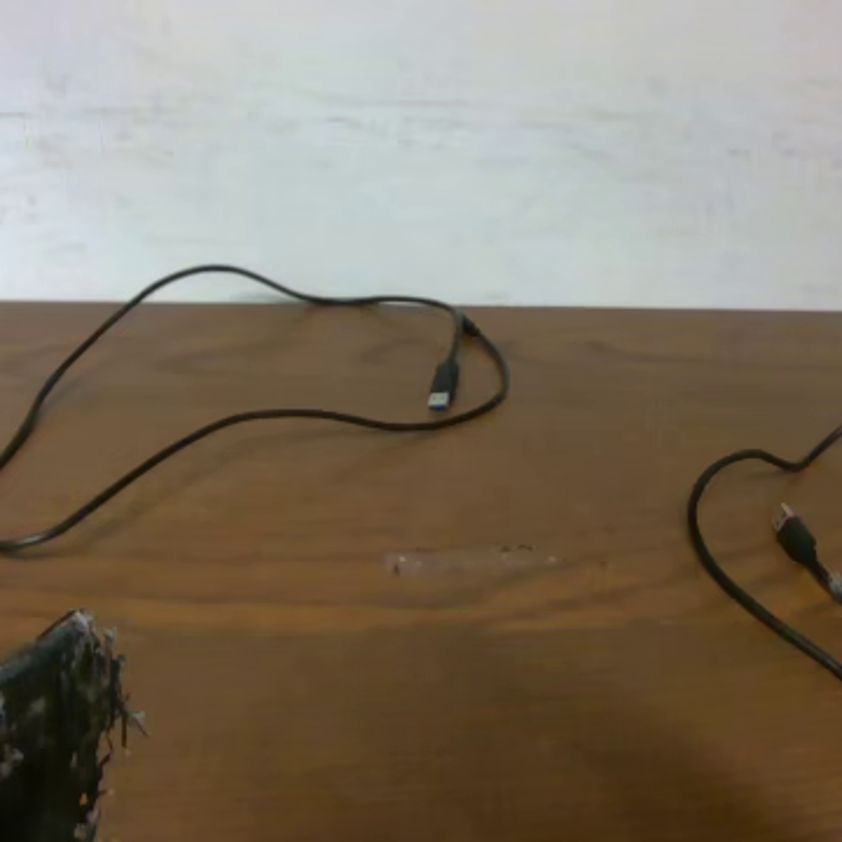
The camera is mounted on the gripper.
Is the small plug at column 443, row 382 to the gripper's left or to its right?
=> left
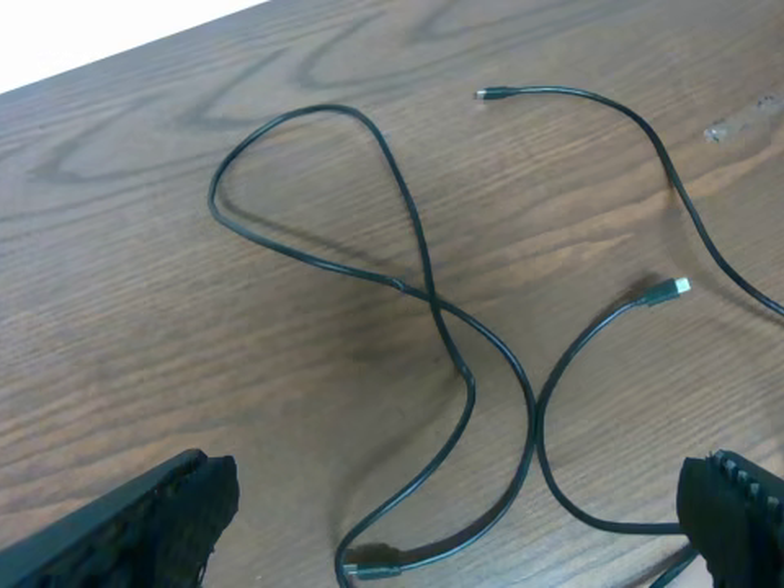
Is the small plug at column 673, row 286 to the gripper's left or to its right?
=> right
